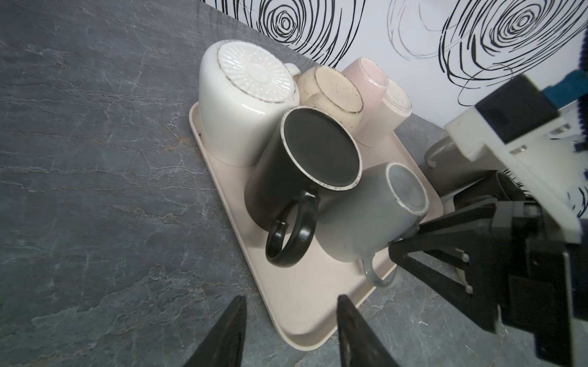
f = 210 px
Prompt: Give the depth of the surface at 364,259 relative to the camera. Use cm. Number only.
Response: 21.7

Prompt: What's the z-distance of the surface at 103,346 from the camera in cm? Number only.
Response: 13.3

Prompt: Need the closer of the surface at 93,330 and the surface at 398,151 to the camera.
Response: surface at 93,330

